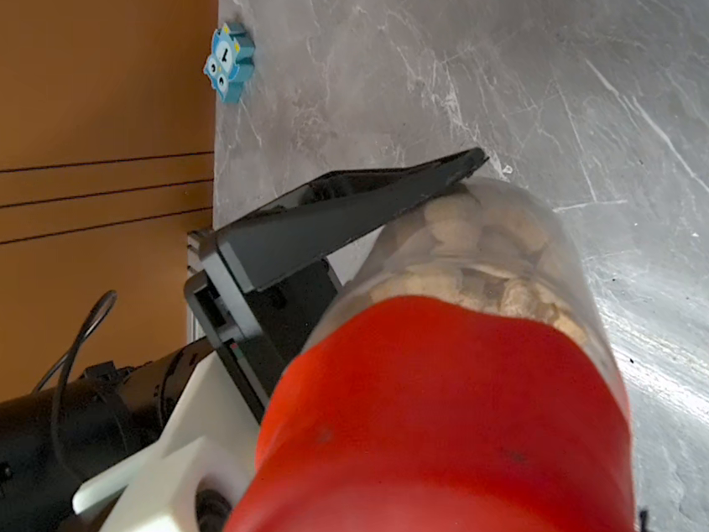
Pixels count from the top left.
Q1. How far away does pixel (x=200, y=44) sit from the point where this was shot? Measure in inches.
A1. About 26 inches.

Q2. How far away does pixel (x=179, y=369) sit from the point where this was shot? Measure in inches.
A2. About 10 inches.

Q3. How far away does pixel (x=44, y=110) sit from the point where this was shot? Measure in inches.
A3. About 24 inches.

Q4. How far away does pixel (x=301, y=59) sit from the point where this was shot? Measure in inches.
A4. About 22 inches.

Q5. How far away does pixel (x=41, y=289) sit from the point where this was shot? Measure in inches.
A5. About 26 inches.

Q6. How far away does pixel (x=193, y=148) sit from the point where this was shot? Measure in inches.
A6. About 28 inches.

